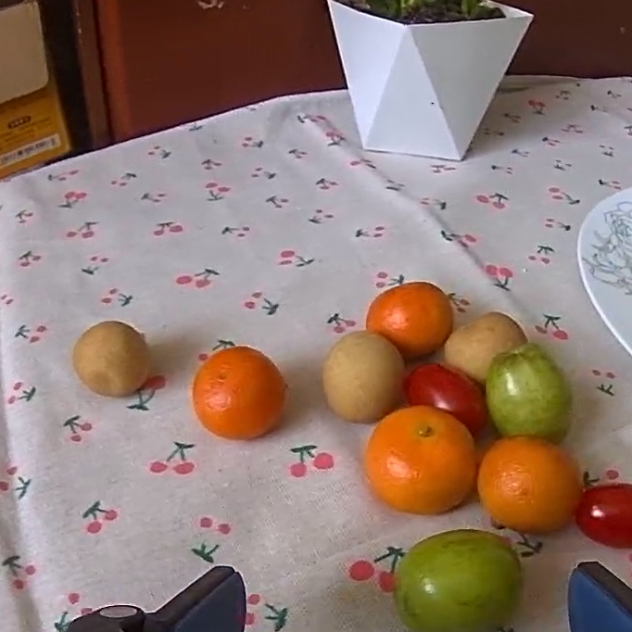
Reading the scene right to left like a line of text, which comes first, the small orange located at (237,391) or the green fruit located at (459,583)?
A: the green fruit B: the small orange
A

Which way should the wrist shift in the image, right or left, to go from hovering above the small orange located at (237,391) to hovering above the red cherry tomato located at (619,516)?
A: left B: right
B

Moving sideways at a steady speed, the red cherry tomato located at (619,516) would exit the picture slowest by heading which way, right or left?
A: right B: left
B

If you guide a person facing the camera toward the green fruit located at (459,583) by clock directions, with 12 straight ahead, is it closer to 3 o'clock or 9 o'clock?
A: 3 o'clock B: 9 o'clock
B

